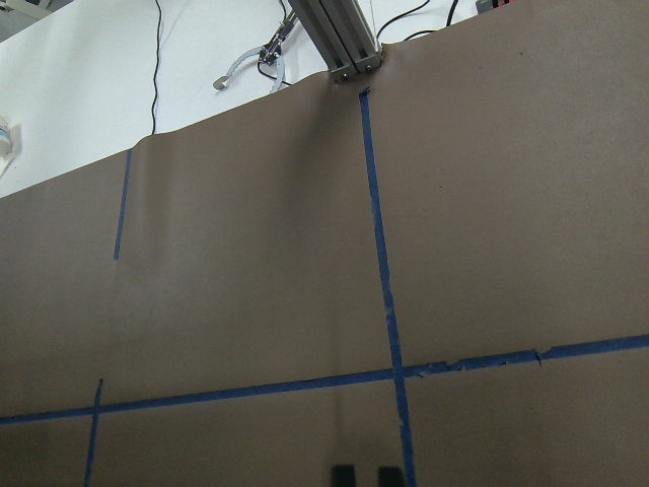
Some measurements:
> Give me the range from the camera to pixel <72, 72>. [meters] Digits only.
1.159
> Give me the range from the camera to pixel <607, 43>. [meters] Digits only.
0.480
> Give me the range from the camera to pixel <369, 251>. [meters] Digits only.
0.515
> Give me the range from the camera to pixel <459, 337>. [meters] Digits only.
0.443
